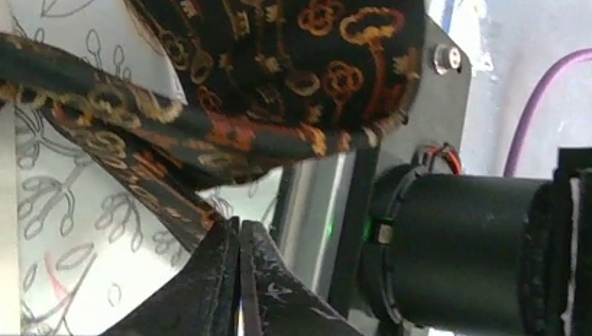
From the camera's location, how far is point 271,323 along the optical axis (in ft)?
0.276

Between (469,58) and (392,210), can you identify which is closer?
(392,210)

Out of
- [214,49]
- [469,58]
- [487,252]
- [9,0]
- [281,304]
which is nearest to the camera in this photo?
[281,304]

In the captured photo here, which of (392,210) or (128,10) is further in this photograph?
(392,210)

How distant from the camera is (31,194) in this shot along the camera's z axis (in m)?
0.149

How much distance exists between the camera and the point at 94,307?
16.5 cm

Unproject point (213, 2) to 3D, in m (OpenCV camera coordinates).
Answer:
(-0.021, -0.043, 0.158)

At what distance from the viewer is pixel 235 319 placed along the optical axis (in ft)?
0.299

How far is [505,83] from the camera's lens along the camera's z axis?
14.59 inches

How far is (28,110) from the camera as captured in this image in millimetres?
147

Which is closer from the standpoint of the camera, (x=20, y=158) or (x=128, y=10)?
(x=20, y=158)

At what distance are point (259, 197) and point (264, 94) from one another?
2.48 inches

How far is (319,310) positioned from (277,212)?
0.448 feet

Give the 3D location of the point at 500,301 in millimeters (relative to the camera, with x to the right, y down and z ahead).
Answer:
(69, 45, 217)

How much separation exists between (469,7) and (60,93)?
27.0 cm

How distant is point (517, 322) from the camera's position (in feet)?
0.707

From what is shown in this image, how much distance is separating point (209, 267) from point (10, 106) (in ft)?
0.234

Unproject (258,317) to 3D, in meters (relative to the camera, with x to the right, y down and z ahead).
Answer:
(-0.005, 0.021, 0.087)

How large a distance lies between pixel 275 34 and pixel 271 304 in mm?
78

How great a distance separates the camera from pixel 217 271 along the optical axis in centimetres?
10.6

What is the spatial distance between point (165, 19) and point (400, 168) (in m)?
0.128

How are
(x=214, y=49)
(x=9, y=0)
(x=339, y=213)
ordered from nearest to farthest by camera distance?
(x=9, y=0) → (x=214, y=49) → (x=339, y=213)

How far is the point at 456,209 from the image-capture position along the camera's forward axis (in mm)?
233
